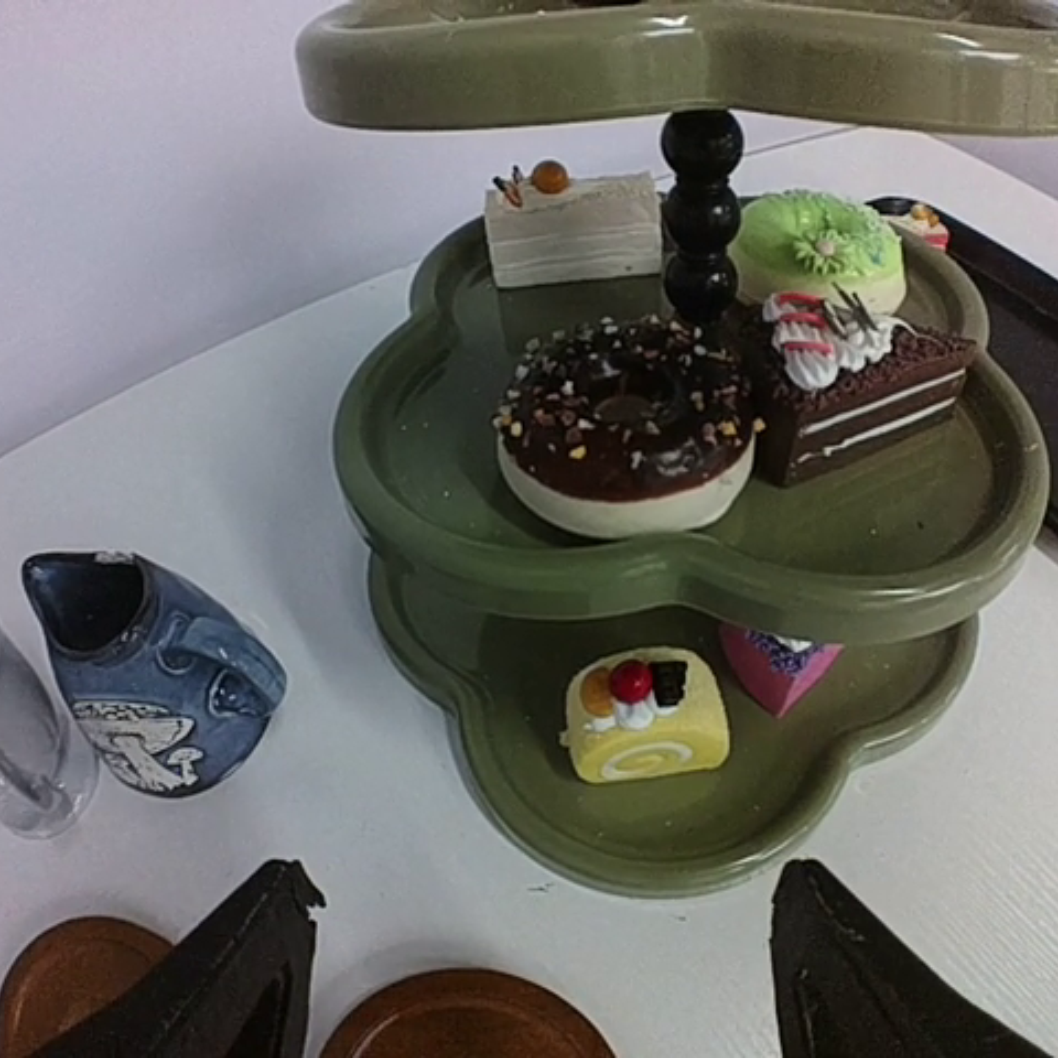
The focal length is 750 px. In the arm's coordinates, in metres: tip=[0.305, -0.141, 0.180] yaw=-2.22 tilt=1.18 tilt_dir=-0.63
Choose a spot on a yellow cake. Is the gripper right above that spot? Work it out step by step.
Yellow cake: at (624, 737)
Where the gripper would land: (569, 1007)
Offset right in the picture ≈ 0.021 m
Offset up in the picture ≈ 0.088 m
Picture right, in the arm's axes = (cos(yaw), sin(yaw)) = (cos(-2.22), sin(-2.22)) = (-0.605, -0.797)
Picture up, in the arm's axes = (-sin(yaw), cos(yaw)) = (0.797, -0.605)
Move = offset right * picture right + offset up * picture up = 0.021 * (-0.605, -0.797) + 0.088 * (0.797, -0.605) = (0.057, -0.070) m
Target = tip + move = (0.305, -0.141) + (0.057, -0.070) = (0.362, -0.211) m
Distance to move = sqrt(0.057^2 + (-0.070)^2) = 0.090 m
Lined up (within 0.02 m)? 0.090 >= 0.02, so no
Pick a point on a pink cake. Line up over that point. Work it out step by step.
Pink cake: at (776, 671)
Where the gripper would land: (569, 1007)
Offset right in the picture ≈ 0.084 m
Offset up in the picture ≈ 0.120 m
Picture right, in the arm's axes = (cos(yaw), sin(yaw)) = (cos(-2.22), sin(-2.22)) = (-0.605, -0.797)
Picture up, in the arm's axes = (-sin(yaw), cos(yaw)) = (0.797, -0.605)
Move = offset right * picture right + offset up * picture up = 0.084 * (-0.605, -0.797) + 0.120 * (0.797, -0.605) = (0.045, -0.140) m
Target = tip + move = (0.305, -0.141) + (0.045, -0.140) = (0.350, -0.281) m
Distance to move = sqrt(0.045^2 + (-0.140)^2) = 0.147 m
Lined up already (within 0.02 m)? 0.147 >= 0.02, so no
